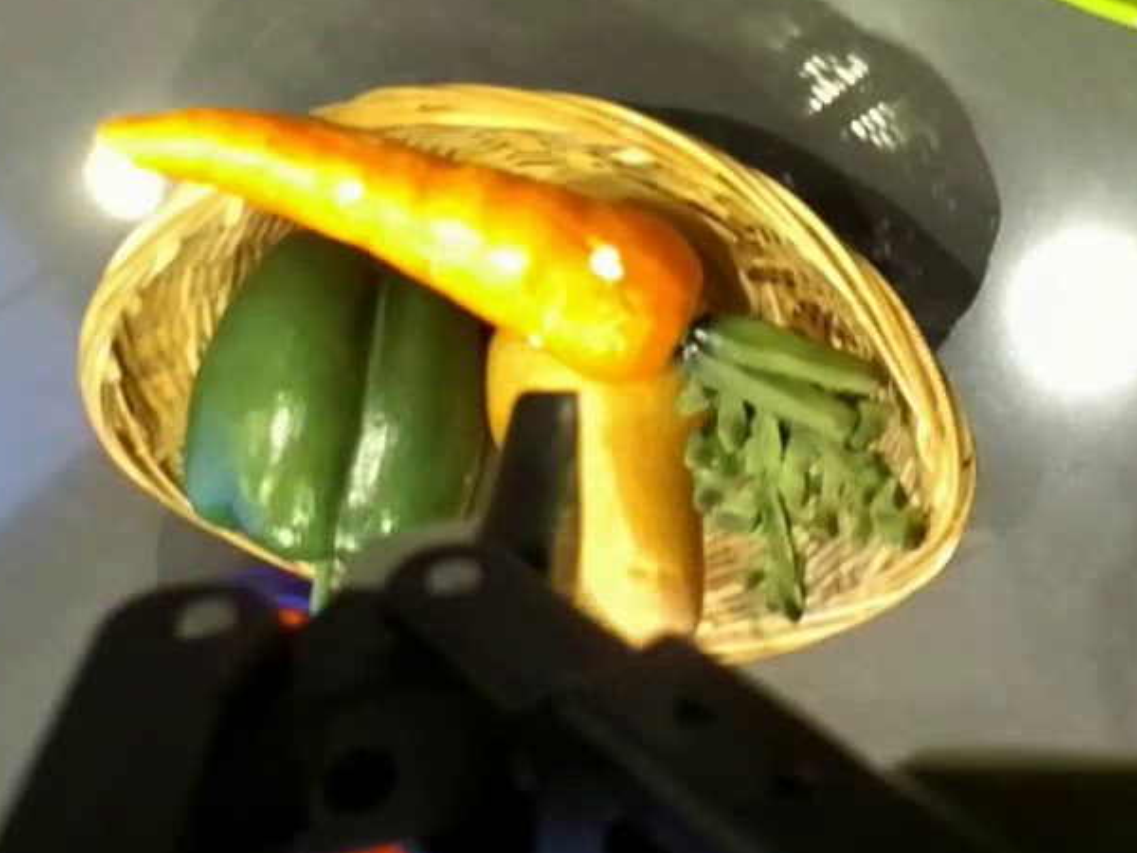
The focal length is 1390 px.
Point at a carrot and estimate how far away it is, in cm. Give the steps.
Location: (573, 270)
Endpoints: (230, 110), (687, 327)
Size in pixels = sqrt((687 - 230)**2 + (327 - 110)**2) = 506 px
Actual size ~ 11.4 cm
Depth = focal length * actual size / size in pixels = 1390 * 11.4 / 506 = 31.3 cm
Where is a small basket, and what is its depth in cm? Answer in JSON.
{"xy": [783, 273], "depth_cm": 34.1}
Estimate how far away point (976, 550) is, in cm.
41.6
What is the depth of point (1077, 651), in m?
0.423
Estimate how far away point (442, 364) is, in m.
0.359
